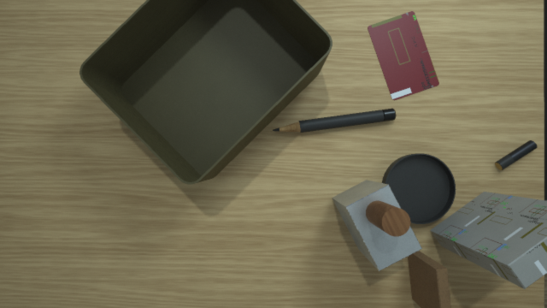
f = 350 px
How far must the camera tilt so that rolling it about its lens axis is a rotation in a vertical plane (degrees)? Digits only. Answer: 89
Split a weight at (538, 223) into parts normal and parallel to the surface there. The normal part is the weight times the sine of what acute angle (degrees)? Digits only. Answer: 0
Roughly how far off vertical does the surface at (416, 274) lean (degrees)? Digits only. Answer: 0
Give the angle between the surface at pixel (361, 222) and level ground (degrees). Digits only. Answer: 1
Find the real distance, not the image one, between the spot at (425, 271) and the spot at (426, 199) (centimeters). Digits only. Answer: 8
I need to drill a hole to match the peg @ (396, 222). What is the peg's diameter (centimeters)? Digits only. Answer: 2
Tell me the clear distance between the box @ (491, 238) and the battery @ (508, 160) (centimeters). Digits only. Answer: 3
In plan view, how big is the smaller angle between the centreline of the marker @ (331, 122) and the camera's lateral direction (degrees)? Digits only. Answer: 8
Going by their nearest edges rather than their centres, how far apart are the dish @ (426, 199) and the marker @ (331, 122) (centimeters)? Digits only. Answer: 4
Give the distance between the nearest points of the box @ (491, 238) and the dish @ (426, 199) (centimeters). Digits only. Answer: 1
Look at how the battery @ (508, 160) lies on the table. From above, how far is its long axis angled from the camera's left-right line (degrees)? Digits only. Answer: 32
